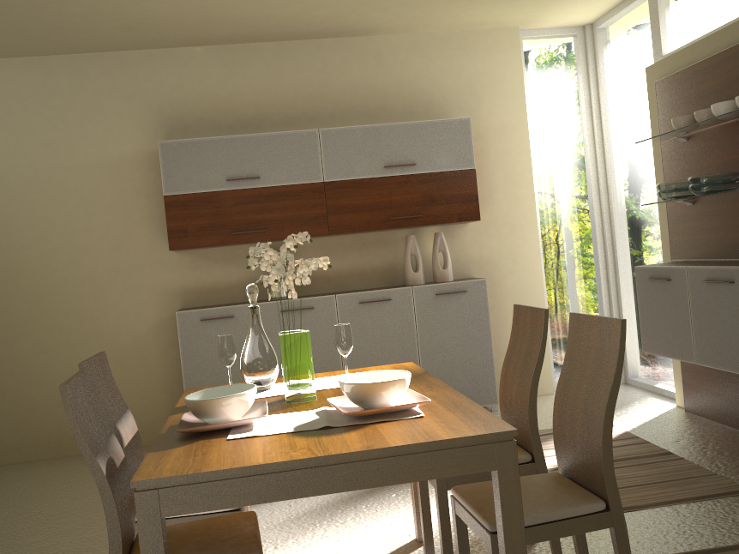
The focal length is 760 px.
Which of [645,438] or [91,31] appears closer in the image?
[645,438]

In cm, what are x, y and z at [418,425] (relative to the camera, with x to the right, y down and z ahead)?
(14, 42, 218)

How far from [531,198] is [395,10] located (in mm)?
1860

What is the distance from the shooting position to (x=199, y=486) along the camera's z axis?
191cm

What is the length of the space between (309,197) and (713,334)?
2.85 metres

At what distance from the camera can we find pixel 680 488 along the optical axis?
3723 mm

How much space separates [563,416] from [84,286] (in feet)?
13.8

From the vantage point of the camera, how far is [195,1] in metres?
4.80

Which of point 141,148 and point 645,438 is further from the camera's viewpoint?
point 141,148

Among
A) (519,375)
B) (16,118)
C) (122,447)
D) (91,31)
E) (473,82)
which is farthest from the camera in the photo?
(473,82)

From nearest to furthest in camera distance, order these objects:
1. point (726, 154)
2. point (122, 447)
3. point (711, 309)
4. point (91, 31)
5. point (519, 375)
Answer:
point (122, 447)
point (519, 375)
point (711, 309)
point (726, 154)
point (91, 31)

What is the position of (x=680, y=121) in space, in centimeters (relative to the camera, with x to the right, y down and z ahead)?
(185, -93, 453)

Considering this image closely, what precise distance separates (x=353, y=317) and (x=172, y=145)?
1806 millimetres

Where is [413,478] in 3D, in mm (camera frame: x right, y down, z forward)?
(115, 527, 1990)

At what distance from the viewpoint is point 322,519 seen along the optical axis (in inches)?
149

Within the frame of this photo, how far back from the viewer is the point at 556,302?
6335 mm

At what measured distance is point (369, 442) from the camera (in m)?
2.03

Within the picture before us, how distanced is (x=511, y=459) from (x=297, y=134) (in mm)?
3951

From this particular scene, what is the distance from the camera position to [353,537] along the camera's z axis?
3.51 m

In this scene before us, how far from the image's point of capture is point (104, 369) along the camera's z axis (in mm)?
2877

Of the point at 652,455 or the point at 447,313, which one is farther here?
the point at 447,313

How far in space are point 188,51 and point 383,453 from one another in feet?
15.1

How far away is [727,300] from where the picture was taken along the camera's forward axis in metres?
4.04
